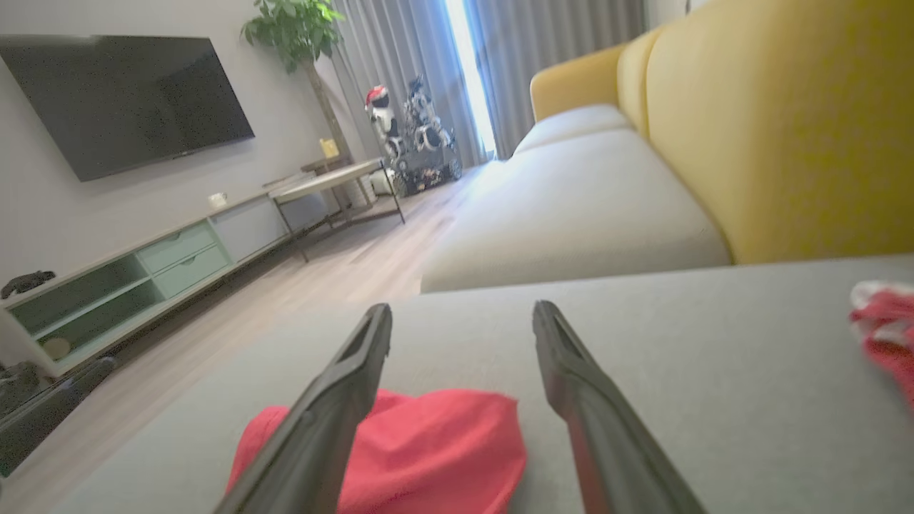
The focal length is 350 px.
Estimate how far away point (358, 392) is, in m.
0.081
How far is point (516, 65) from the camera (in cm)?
329.3
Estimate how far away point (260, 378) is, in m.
0.465
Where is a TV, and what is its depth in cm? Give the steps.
Location: (131, 95)
Endpoints: (111, 36), (145, 164)
Size in pixels = √((145 - 111)² + (164 - 36)²) = 132 px
Physical size ≈ 75.9 cm
Distance = focal length × physical size / size in pixels = 350 × 75.9 / 132 = 201.3 cm
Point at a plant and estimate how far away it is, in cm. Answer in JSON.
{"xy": [293, 27], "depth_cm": 283.3}
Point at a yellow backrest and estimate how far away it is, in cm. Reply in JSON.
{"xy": [782, 73], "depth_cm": 39.2}
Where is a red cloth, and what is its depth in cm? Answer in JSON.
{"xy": [439, 452], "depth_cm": 21.5}
